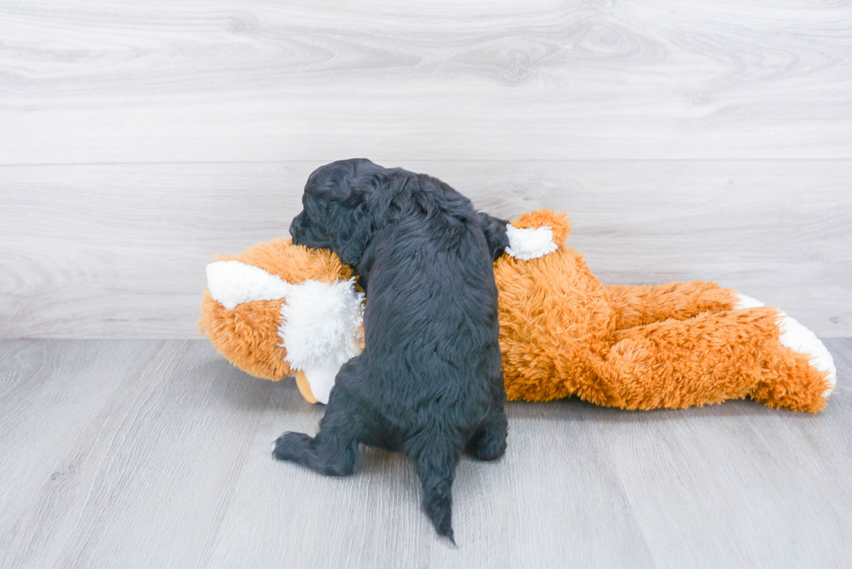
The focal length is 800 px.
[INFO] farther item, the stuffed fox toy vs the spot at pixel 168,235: spot at pixel 168,235
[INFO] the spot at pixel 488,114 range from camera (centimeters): 69.8
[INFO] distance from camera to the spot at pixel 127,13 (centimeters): 69.1
